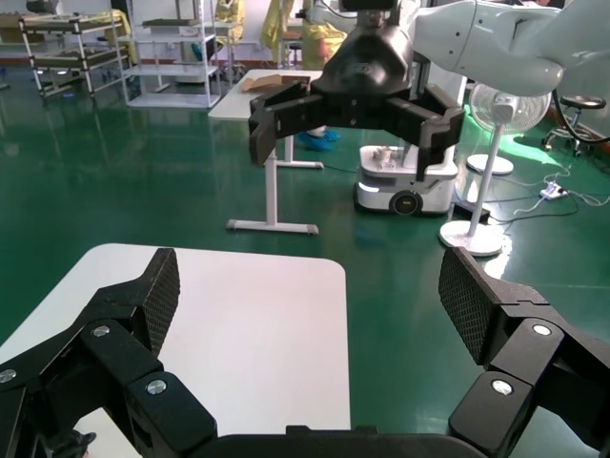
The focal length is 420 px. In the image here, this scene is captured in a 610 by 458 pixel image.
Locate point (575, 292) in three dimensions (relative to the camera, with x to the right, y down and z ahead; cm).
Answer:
(102.5, 24.2, 161.1)

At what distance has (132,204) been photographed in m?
2.198

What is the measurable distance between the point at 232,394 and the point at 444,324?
3.334ft

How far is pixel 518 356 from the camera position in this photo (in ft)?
0.317

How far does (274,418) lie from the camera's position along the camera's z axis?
1.770ft

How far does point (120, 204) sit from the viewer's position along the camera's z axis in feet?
7.197

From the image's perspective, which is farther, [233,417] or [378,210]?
[378,210]

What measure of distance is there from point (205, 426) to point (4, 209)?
8.500 ft

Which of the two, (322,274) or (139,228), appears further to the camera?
(139,228)

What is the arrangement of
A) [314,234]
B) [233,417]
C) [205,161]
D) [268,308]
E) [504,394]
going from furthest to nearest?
[205,161] > [314,234] > [268,308] > [233,417] > [504,394]

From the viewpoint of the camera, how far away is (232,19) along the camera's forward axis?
384.9cm

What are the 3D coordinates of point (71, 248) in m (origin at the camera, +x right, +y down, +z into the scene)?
(-1.075, 0.090, 1.853)

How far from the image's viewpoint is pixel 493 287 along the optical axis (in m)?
0.129

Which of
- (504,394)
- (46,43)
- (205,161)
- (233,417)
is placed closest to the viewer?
(504,394)

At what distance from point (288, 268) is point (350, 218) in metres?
1.194

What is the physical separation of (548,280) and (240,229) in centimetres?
132.6

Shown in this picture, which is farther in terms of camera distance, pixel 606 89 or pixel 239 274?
pixel 606 89

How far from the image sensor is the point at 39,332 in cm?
62.5

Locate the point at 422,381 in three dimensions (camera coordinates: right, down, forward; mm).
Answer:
(338, 440, 1205)

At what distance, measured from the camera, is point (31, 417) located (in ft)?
0.278

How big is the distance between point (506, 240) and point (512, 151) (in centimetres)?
118.5

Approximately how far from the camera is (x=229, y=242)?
6.276ft
